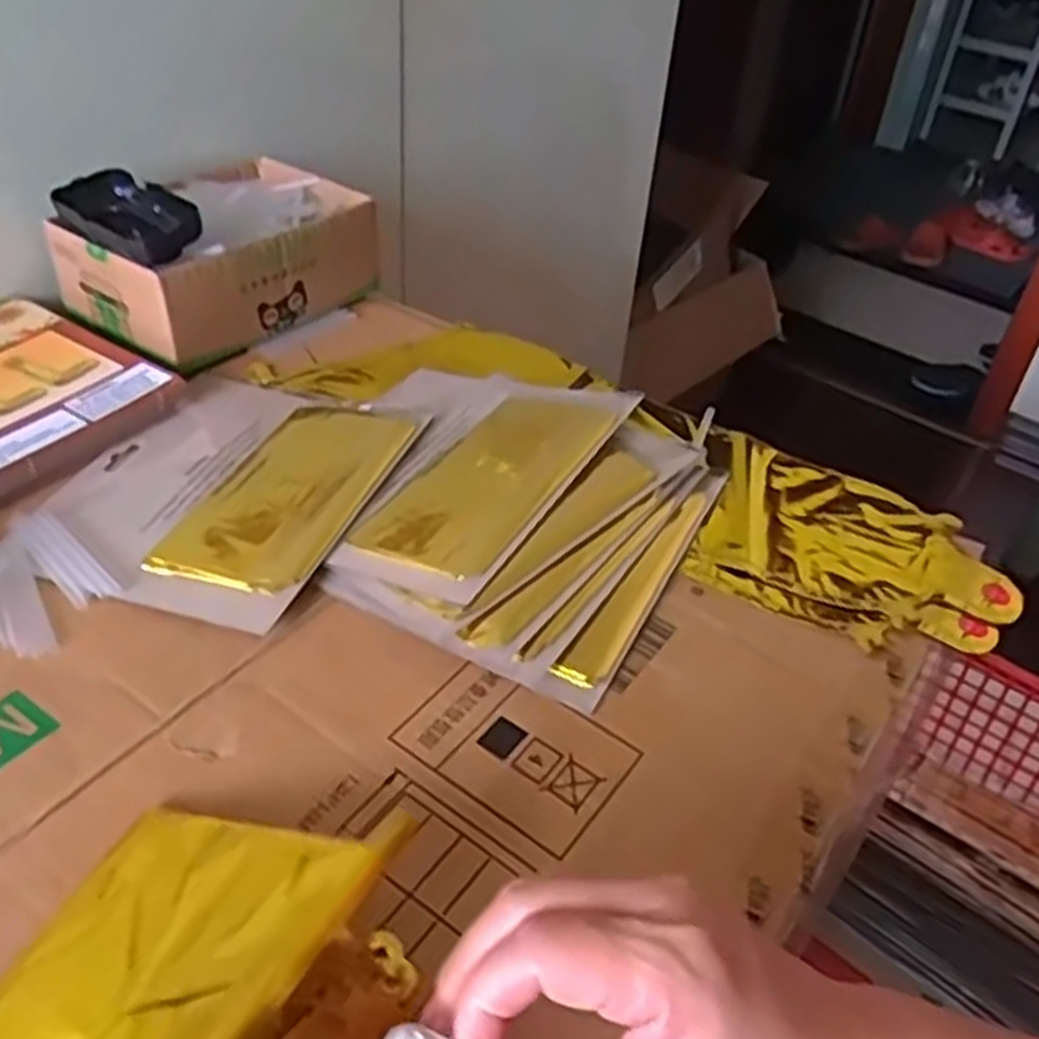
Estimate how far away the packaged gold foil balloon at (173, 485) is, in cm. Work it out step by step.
Edge pixels: (26, 542), (424, 420)
Real span: about 22.5 cm
Span in the image = sqrt((424 - 26)^2 + (542 - 420)^2) = 416 px
Focal length: about 970 px
Distance from the camera = focal length * real span / span in the image = 970 * 22.5 / 416 = 52.5 cm
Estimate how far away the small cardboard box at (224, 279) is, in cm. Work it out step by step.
Edge pixels: (60, 300), (375, 205)
Real span: about 22.4 cm
Span in the image = sqrt((375 - 60)^2 + (300 - 205)^2) = 329 px
Distance from the camera = focal length * real span / span in the image = 970 * 22.4 / 329 = 66.0 cm
